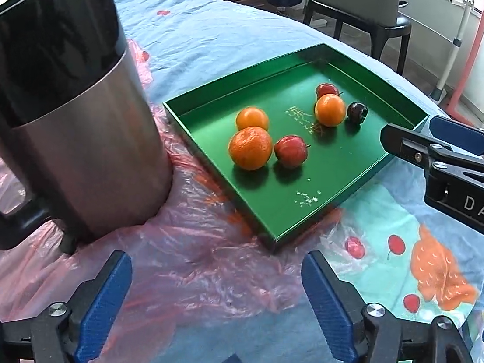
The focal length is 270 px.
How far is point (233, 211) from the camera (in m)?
0.26
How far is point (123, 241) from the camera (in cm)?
23.5
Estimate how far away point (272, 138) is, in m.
0.32
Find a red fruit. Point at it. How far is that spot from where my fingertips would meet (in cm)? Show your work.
Where the fingertips would meet: at (213, 254), depth ≈ 13.1 cm
Red fruit: at (291, 149), depth ≈ 26.7 cm
Ahead = object depth − fingertip depth = 26.7 − 13.1 = 13.6 cm
Right of the fingertips ≈ 8.0 cm
Down from the fingertips ≈ -7.0 cm
Straight-line distance = √(ahead² + right² + down²) = √(13.6² + 8.0² + (-7.0)²) = 17.3 cm
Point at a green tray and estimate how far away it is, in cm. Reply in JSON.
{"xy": [279, 201], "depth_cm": 26.7}
